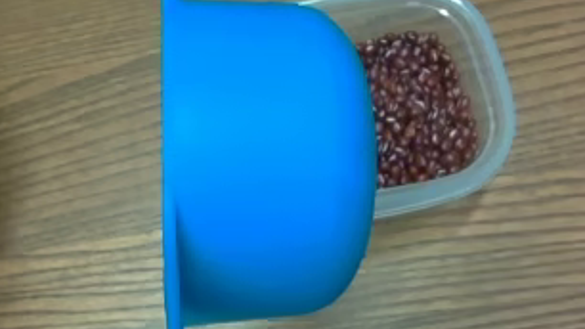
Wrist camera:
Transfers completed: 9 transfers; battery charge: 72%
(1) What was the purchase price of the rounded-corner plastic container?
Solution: The photo cannot show its price.
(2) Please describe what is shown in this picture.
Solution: A smooth blue bowl-shaped object partly covers a translucent plastic container of small dark red beans, above a surface with a wood-grain pattern.
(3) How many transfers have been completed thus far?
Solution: 9 transfers
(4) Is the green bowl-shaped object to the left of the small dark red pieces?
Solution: It is to their left, but the bowl-shaped object is blue rather than green.
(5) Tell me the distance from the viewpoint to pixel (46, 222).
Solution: 0.375 m
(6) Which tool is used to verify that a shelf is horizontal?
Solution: A spirit level
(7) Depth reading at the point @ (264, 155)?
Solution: 0.099 m
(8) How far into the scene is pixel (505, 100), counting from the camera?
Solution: 0.316 m
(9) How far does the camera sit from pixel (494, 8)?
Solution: 0.412 m
